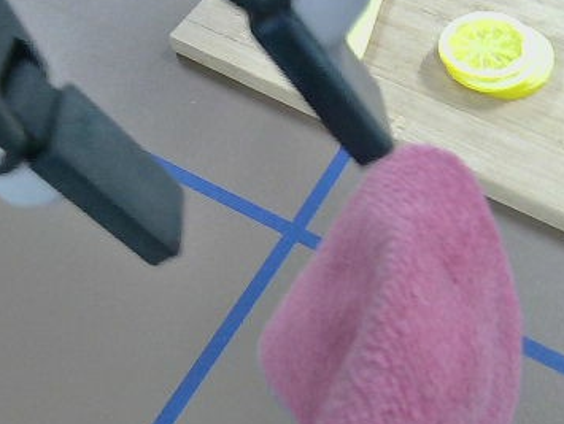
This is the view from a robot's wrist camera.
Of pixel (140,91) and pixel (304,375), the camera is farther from pixel (140,91).
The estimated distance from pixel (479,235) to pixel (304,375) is 5.5 centimeters.
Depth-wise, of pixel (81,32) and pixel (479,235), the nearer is pixel (479,235).
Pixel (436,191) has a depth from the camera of 17.2 centimeters.
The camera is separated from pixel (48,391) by 42.5 centimeters.
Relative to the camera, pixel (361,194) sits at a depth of 17.9 centimeters.
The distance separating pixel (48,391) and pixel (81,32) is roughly 28.8 centimeters.
